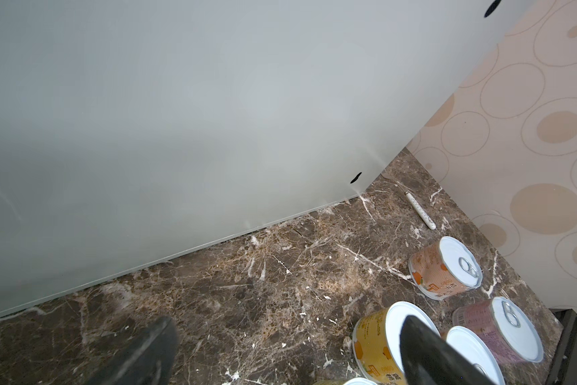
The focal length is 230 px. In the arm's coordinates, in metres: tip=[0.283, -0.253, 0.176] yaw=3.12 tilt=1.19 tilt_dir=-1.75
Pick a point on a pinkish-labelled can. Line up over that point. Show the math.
Pinkish-labelled can: pixel (494, 318)
Where the gripper would land: (221, 372)
Offset right in the picture ≈ 0.339 m
Offset up in the picture ≈ 0.056 m
Picture right, in the arm's axes = (cos(yaw), sin(yaw)) = (cos(3.12), sin(3.12)) = (-1.000, 0.022)
Picture up, in the arm's axes = (-sin(yaw), cos(yaw)) = (-0.022, -1.000)
Move = offset right × picture right + offset up × picture up = 0.339 × (-1.000, 0.022) + 0.056 × (-0.022, -1.000) = (-0.340, -0.049) m
New position = tip + move = (0.283, -0.253) + (-0.340, -0.049) = (-0.057, -0.302) m
Length of the move = √((-0.340)² + (-0.049)²) = 0.344 m
Lined up before moving (within 0.02 m)? 0.344 ≥ 0.02, so no
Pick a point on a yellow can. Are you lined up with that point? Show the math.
Yellow can: pixel (378, 328)
Where the gripper would land: (221, 372)
Offset right in the picture ≈ 0.152 m
Offset up in the picture ≈ 0.035 m
Picture right, in the arm's axes = (cos(yaw), sin(yaw)) = (cos(3.12), sin(3.12)) = (-1.000, 0.022)
Picture up, in the arm's axes = (-sin(yaw), cos(yaw)) = (-0.022, -1.000)
Move = offset right × picture right + offset up × picture up = 0.152 × (-1.000, 0.022) + 0.035 × (-0.022, -1.000) = (-0.153, -0.032) m
New position = tip + move = (0.283, -0.253) + (-0.153, -0.032) = (0.130, -0.285) m
Length of the move = √((-0.153)² + (-0.032)²) = 0.156 m
Lined up (within 0.02 m)? 0.156 ≥ 0.02, so no
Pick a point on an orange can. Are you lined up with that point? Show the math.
Orange can: pixel (445, 269)
Where the gripper would land: (221, 372)
Offset right in the picture ≈ 0.286 m
Offset up in the picture ≈ 0.112 m
Picture right, in the arm's axes = (cos(yaw), sin(yaw)) = (cos(3.12), sin(3.12)) = (-1.000, 0.022)
Picture up, in the arm's axes = (-sin(yaw), cos(yaw)) = (-0.022, -1.000)
Move = offset right × picture right + offset up × picture up = 0.286 × (-1.000, 0.022) + 0.112 × (-0.022, -1.000) = (-0.288, -0.106) m
New position = tip + move = (0.283, -0.253) + (-0.288, -0.106) = (-0.005, -0.359) m
Length of the move = √((-0.288)² + (-0.106)²) = 0.307 m
Lined up (within 0.02 m)? 0.307 ≥ 0.02, so no
